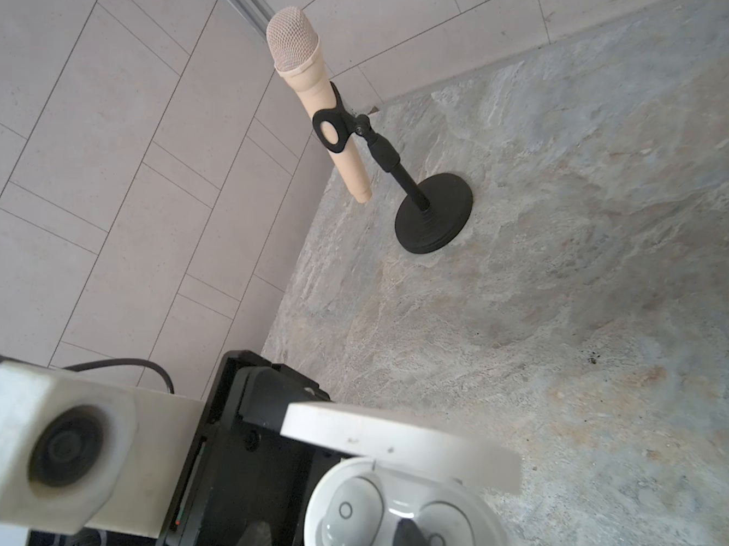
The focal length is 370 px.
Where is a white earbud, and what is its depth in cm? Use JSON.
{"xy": [353, 517], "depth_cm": 9.9}
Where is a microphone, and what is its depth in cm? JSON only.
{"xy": [295, 44], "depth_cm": 34.1}
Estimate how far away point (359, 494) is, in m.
0.10
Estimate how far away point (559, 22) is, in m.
0.48
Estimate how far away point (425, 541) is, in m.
0.08
